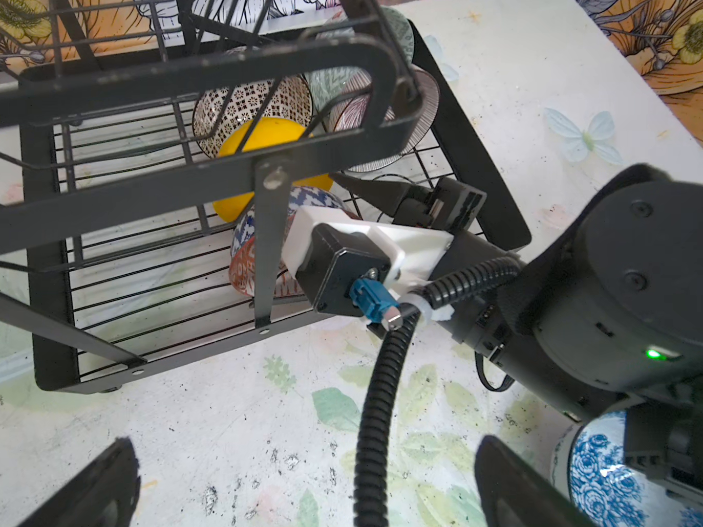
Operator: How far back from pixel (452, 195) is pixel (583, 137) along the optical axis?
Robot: Around 30.5 centimeters, I think.
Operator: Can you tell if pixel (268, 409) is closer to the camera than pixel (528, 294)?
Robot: no
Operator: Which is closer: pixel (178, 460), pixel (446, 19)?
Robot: The nearer one is pixel (178, 460).
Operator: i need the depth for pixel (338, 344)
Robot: Depth: 33.3 centimeters.
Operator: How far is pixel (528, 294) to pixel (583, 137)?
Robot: Roughly 44.9 centimeters.
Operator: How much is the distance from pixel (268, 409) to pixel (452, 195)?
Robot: I'd say 22.5 centimeters.
